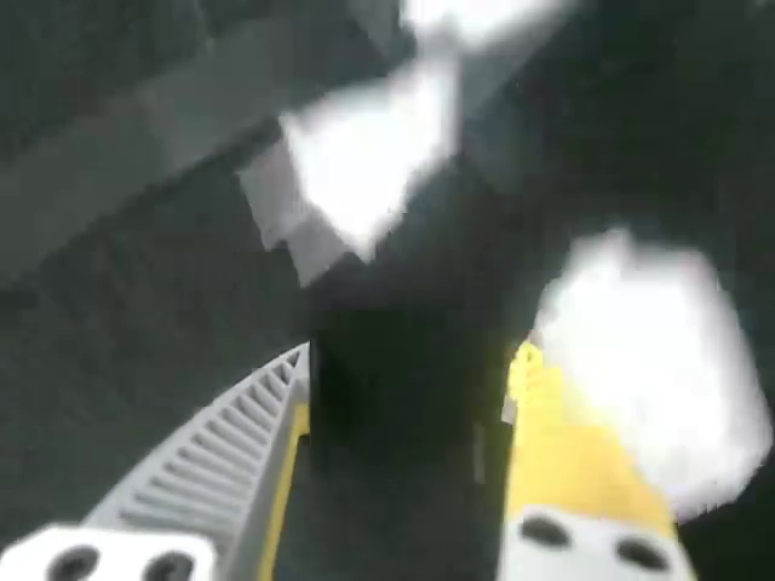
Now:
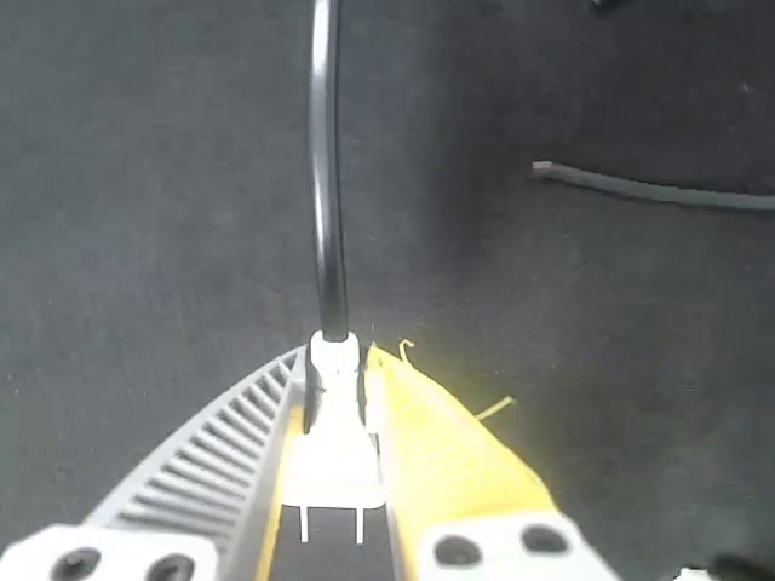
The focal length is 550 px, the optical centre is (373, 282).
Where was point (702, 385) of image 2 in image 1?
out of view
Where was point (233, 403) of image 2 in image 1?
on the gripper
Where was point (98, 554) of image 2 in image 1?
on the gripper
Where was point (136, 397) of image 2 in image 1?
out of view
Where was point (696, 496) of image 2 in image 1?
out of view
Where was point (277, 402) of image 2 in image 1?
on the gripper
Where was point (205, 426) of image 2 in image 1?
on the gripper
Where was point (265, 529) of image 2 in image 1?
on the gripper
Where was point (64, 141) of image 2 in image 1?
out of view
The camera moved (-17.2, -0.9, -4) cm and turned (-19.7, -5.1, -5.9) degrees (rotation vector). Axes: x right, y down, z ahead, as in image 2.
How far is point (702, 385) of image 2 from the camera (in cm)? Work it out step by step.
In image 1: out of view, so can't triangulate
Depth: about 19.1 cm
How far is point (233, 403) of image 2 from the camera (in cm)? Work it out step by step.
In image 1: it moves with the camera, so can't triangulate
Depth: about 10.2 cm
